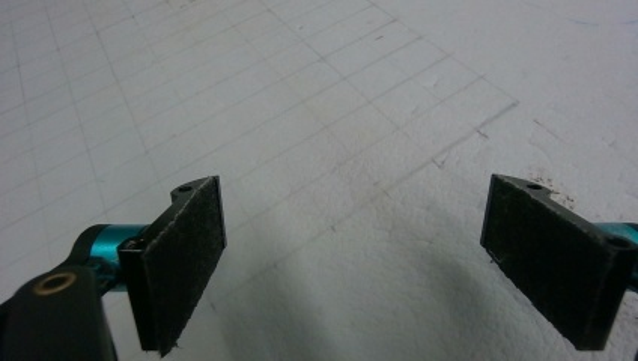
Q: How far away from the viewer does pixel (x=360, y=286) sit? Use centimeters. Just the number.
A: 10.6
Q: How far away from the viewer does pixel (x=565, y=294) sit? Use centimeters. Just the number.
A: 6.8
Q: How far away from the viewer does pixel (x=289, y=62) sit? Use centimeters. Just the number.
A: 16.8
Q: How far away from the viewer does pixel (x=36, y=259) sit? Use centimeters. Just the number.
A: 12.5
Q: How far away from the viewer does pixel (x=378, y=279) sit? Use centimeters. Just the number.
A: 10.7
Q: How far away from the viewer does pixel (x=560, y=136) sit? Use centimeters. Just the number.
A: 12.6
